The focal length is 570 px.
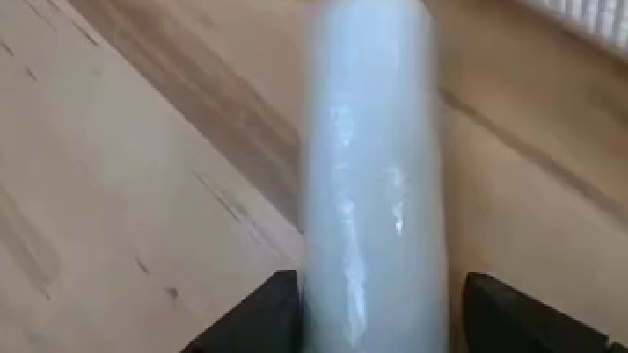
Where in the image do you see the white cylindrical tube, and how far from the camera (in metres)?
(372, 259), 0.100 metres

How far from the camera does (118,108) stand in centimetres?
16.1

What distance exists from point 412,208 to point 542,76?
0.048 meters

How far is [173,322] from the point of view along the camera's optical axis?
5.07 inches

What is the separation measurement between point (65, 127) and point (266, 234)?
0.243 feet

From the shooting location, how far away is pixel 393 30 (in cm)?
11.4

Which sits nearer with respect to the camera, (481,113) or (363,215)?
(363,215)

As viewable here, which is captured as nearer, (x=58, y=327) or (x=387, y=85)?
(x=387, y=85)

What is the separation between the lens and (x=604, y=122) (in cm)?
11.6

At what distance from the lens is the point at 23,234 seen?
0.154 metres

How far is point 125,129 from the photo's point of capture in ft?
0.516

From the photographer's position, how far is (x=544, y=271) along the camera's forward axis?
108mm

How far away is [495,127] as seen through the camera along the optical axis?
0.123m

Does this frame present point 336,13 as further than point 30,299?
No

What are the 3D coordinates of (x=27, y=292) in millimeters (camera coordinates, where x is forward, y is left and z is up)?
(145, 72, -29)

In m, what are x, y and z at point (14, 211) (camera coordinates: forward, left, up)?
(0.158, 0.082, -0.010)

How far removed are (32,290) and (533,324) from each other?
12.2cm
